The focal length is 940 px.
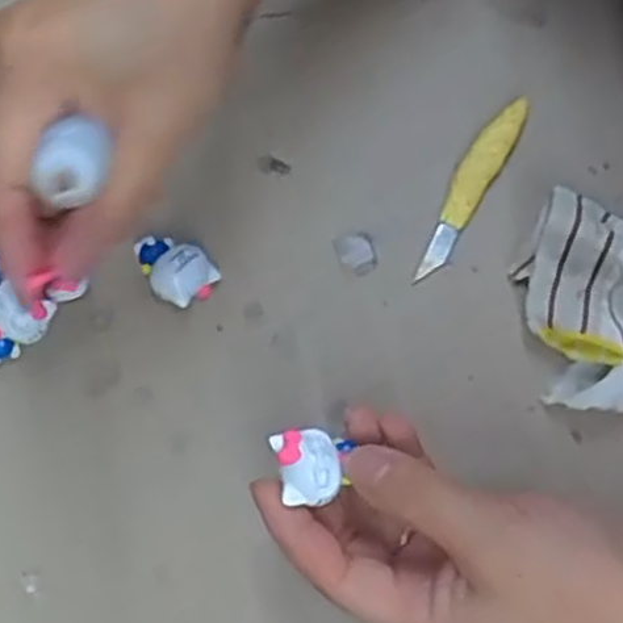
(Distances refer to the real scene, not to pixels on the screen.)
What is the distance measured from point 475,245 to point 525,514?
0.14m

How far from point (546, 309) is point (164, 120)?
17.4 centimetres

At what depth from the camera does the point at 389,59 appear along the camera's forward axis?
0.44 m

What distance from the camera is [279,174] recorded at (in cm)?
42.1

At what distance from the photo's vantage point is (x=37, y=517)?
1.258 ft

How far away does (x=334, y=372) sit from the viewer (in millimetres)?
392

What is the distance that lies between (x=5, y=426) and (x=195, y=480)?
82 millimetres

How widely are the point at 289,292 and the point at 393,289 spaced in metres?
0.04

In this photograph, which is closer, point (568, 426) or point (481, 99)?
point (568, 426)

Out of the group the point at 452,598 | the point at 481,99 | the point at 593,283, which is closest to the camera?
the point at 452,598

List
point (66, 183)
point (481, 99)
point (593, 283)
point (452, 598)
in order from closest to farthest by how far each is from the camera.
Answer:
point (66, 183), point (452, 598), point (593, 283), point (481, 99)

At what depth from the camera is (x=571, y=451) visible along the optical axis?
37.9cm

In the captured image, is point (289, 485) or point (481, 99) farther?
point (481, 99)

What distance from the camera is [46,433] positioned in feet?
1.29

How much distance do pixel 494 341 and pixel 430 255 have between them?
0.05 metres

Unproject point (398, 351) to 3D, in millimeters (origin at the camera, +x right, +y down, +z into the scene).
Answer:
(36, 17, 392)

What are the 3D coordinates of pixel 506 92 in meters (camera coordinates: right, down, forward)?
(0.089, -0.100, 0.431)

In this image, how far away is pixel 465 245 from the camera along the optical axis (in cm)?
40.6

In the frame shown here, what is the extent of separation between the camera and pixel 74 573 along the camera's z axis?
377mm

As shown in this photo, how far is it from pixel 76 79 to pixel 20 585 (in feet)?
0.68

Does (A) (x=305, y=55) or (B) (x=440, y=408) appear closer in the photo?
(B) (x=440, y=408)

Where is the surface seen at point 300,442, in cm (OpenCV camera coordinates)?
(-0.4, 4.5, 32.0)

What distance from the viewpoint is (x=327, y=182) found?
0.42m
